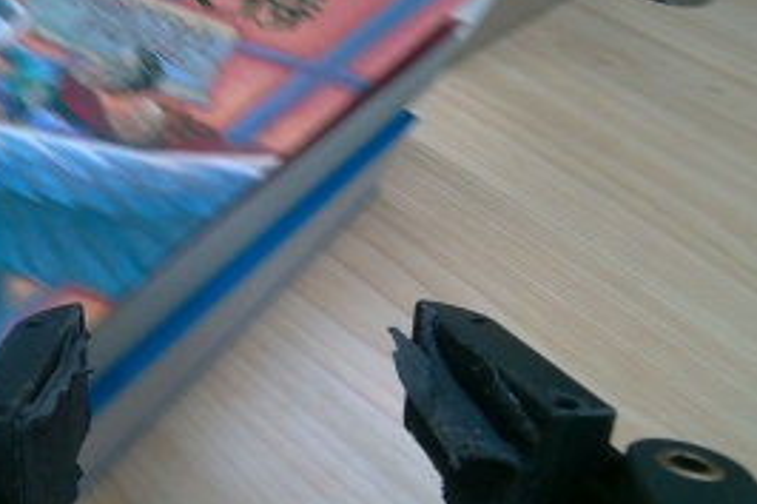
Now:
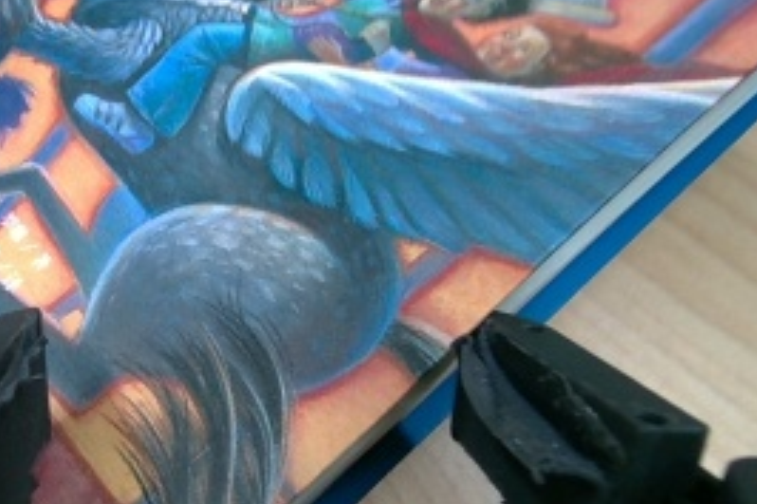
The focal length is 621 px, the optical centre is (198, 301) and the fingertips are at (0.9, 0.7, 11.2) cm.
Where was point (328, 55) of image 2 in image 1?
out of view
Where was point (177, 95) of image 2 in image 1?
out of view
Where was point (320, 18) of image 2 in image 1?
out of view
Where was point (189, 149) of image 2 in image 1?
out of view
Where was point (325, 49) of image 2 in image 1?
out of view
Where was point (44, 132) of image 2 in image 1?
out of view
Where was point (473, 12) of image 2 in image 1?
[115, 86]
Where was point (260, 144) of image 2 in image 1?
out of view
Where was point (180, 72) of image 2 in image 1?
out of view
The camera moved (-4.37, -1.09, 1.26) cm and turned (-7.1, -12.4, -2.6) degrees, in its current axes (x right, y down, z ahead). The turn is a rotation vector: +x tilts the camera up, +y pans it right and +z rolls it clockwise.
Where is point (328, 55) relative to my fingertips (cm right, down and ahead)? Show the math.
In image 1: out of view, so can't triangulate
Depth ≈ 13.5 cm
Right of the camera = (x - centre x) * depth / focal length = (328 - 198) * 13.5 / 621 = 2.8 cm
Down from the camera = (y - centre y) * depth / focal length = (55 - 301) * 13.5 / 621 = -5.3 cm
Offset = (right, down, depth) - fingertips = (2.8, -5.3, 13.5) - (0.9, 0.7, 11.2) = (1.9, -6.0, 2.3) cm
Would closing now pinch that exact spot? no
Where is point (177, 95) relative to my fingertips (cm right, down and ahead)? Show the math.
In image 1: out of view, so can't triangulate
Depth ≈ 13.6 cm
Right of the camera = (x - centre x) * depth / focal length = (177 - 198) * 13.6 / 621 = -0.5 cm
Down from the camera = (y - centre y) * depth / focal length = (95 - 301) * 13.6 / 621 = -4.5 cm
Offset = (right, down, depth) - fingertips = (-0.5, -4.5, 13.6) - (0.9, 0.7, 11.2) = (-1.4, -5.2, 2.4) cm
Would closing now pinch that exact spot? no
